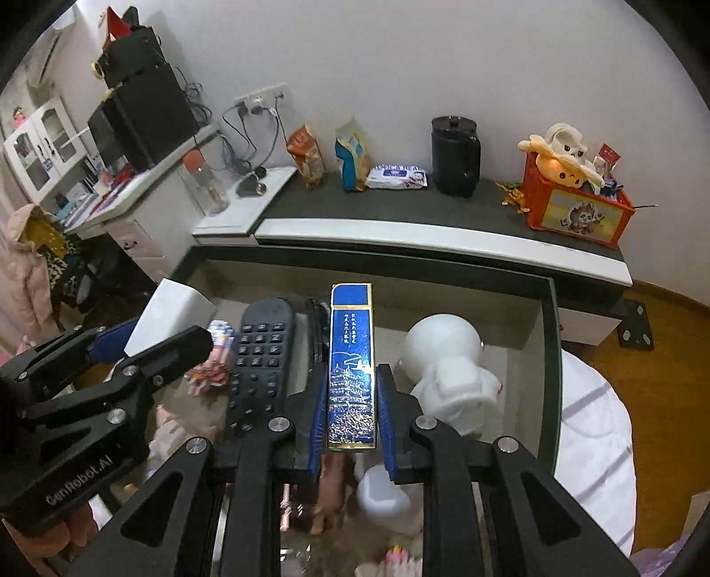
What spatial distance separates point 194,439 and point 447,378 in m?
0.10

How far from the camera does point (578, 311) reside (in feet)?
1.92

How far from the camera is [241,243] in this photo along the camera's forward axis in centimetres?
84.7

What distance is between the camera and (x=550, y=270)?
0.55 metres

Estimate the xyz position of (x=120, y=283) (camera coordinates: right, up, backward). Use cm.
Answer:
(-132.9, 12.1, -116.7)

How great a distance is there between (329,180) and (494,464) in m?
0.98

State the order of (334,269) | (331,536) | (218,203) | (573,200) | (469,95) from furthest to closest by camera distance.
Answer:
(218,203) > (469,95) > (573,200) > (334,269) > (331,536)

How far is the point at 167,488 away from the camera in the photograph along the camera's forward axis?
4.9 cm

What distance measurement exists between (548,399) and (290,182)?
1.04 metres

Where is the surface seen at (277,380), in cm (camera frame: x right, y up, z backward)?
(-4.6, -4.8, -16.5)

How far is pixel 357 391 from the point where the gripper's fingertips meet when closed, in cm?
2.3

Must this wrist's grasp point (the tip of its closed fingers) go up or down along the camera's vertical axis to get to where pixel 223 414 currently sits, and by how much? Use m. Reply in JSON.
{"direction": "down", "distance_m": 0.044}

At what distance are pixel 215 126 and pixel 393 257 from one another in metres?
1.14

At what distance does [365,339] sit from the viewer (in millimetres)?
117

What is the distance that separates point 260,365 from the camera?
0.567ft

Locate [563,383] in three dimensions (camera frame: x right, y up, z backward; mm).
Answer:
(146, -54, -138)

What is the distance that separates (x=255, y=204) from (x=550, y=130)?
0.92 metres

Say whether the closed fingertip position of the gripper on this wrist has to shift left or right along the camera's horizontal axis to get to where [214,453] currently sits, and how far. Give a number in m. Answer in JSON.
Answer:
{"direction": "left", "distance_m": 0.042}

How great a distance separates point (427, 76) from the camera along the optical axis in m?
0.56

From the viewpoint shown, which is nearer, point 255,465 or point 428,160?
point 255,465

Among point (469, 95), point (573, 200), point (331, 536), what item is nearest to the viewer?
point (331, 536)

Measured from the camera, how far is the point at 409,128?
2.370 feet

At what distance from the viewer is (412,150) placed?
2.580 feet

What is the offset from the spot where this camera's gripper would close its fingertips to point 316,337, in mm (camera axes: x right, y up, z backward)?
(-23, 15, -49)

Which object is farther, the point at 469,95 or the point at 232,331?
the point at 469,95

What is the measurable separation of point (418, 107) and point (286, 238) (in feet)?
1.89

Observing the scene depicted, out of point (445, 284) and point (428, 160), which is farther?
point (428, 160)
